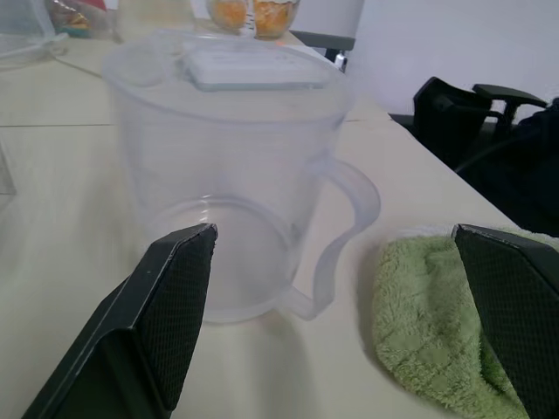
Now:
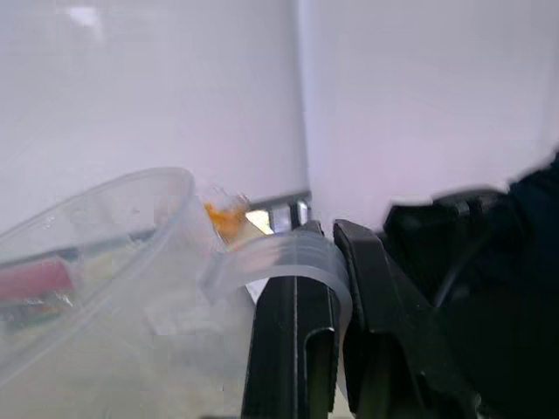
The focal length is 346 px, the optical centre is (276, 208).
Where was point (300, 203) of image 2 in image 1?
[338, 55]
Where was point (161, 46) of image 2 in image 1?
out of view
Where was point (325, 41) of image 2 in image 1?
out of view
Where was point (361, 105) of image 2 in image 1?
out of view
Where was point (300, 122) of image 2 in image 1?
out of view
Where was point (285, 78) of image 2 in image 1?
out of view
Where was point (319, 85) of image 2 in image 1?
out of view
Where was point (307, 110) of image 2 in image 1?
out of view
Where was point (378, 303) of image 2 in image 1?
on the gripper
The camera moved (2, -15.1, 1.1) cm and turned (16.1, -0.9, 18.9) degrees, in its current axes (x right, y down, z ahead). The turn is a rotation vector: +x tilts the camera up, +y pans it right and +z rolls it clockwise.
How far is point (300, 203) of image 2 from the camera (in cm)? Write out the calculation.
Match in image 1: (338, 55)
Lens distortion: small
With the camera's turn undone = (338, 55) rotated by (-16.1, 0.9, -18.9) degrees = (305, 148)
Disparity in y = 148 - 203 = -55 px
Pixels from centre = 148 - 208 = -60 px
Depth = (focal length × move down - pixels from centre × move ahead) / disparity = (346 × (-15.1) - (-60) × 1.1) / (-55) = (-5224.6 - (-66)) / (-55) = -5158.6 / (-55) = 93.8 cm
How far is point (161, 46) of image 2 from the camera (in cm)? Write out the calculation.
Match in image 1: out of view, so can't triangulate
Depth by eye ≈ 75.8 cm
